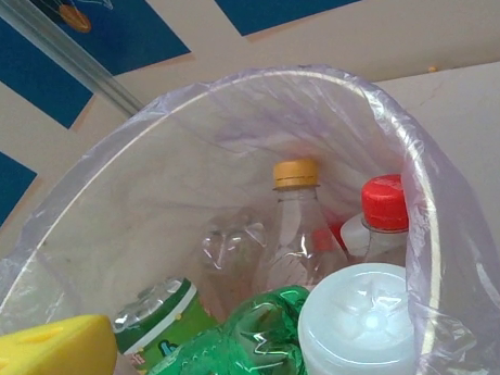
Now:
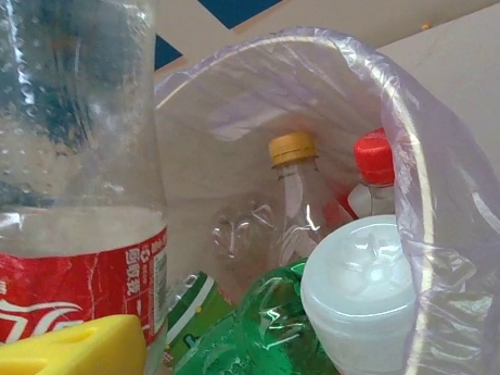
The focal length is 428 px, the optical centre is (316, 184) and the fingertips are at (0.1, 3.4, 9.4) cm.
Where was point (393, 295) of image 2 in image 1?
[388, 347]
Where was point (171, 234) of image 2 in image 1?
[161, 236]
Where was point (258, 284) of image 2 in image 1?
[249, 305]
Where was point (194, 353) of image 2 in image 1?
[172, 363]
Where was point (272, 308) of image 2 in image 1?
[260, 332]
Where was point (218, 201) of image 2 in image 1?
[212, 210]
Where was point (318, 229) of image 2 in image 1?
[310, 257]
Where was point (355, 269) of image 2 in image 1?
[352, 312]
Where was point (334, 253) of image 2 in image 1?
[335, 294]
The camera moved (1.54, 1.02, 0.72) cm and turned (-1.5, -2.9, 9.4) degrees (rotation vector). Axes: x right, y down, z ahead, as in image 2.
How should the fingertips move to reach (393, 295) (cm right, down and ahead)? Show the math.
Same point in image 1: (388, 347)
Lens distortion: small
Corrected for the turn = (388, 347) rotated by (1.5, 2.9, -9.4) degrees = (435, 320)
Shift in x = 435 − 393 = 42 px
Pixels from centre = 435 − 316 = 119 px
Depth = (focal length × move right − pixels from centre × move ahead) / shift = (428 × 1.54 − 119 × 0.72) / 42 = (659.12 − 85.68) / 42 = 573.44 / 42 = 13.7 cm
Right of the camera = (x − centre x) × depth / focal length = (393 − 316) × 13.7 / 428 = 2.5 cm
Down from the camera = (y − centre y) × depth / focal length = (295 − 184) × 13.7 / 428 = 3.6 cm
From the fingertips = (right, down, depth) − fingertips = (2.5, 3.6, 13.7) − (0.1, 3.4, 9.4) = (2.4, 0.2, 4.3) cm
Between the fingers? no
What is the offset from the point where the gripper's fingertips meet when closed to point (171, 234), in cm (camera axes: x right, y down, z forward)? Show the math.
Same point in image 1: (161, 236)
Lens distortion: small
Corrected for the turn = (161, 236) rotated by (1.5, 2.9, -9.4) degrees = (195, 246)
Shift in x = 195 − 171 = 24 px
Pixels from centre = 195 − 316 = -121 px
Depth = (focal length × move right − pixels from centre × move ahead) / shift = (428 × 1.54 − (-121) × 0.72) / 24 = (659.12 − (-87.12)) / 24 = 746.24 / 24 = 31.1 cm
Right of the camera = (x − centre x) × depth / focal length = (171 − 316) × 31.1 / 428 = -10.5 cm
Down from the camera = (y − centre y) × depth / focal length = (234 − 184) × 31.1 / 428 = 3.6 cm
From the fingertips = (right, down, depth) − fingertips = (-10.5, 3.6, 31.1) − (0.1, 3.4, 9.4) = (-10.6, 0.2, 21.7) cm
Between the fingers? no
